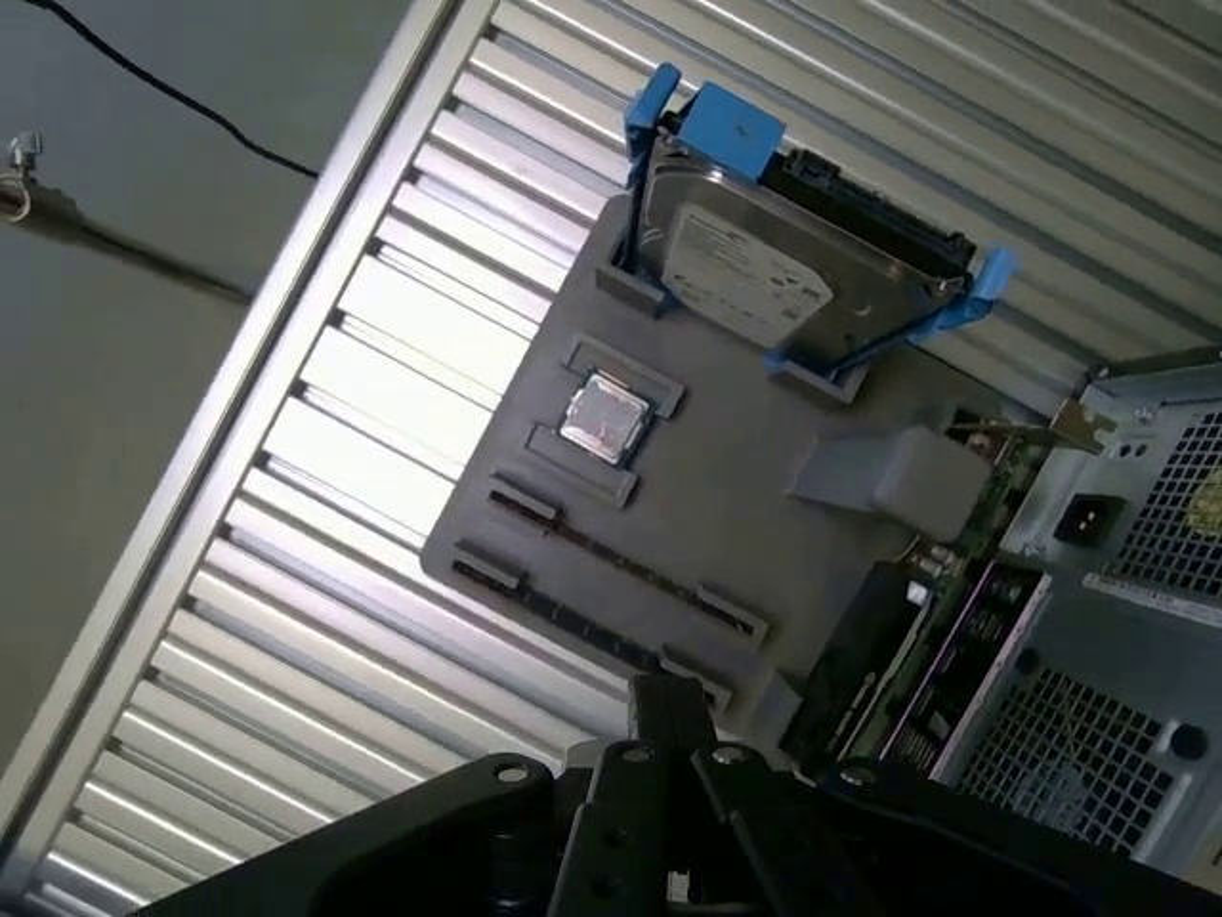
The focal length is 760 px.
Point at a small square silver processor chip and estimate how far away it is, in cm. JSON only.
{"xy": [604, 419], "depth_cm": 35.0}
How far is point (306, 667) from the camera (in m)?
0.370
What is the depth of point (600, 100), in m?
0.368
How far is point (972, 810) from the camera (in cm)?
9.7
